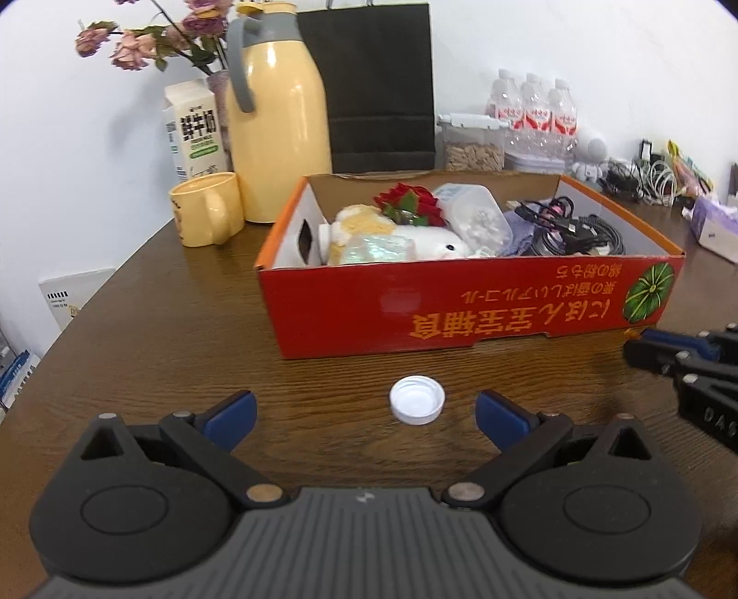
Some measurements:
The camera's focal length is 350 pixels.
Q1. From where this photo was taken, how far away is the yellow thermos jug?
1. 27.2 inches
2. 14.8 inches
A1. 2

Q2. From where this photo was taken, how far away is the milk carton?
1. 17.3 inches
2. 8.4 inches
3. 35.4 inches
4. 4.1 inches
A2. 1

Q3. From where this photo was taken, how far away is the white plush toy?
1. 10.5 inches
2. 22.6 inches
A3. 1

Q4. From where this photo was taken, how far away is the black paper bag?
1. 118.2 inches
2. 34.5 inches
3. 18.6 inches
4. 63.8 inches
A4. 3

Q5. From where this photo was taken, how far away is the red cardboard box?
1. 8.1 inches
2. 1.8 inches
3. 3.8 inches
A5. 1

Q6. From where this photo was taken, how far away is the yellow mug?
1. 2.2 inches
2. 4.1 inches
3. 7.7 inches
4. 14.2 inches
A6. 4

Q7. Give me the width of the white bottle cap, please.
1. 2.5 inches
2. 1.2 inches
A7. 2

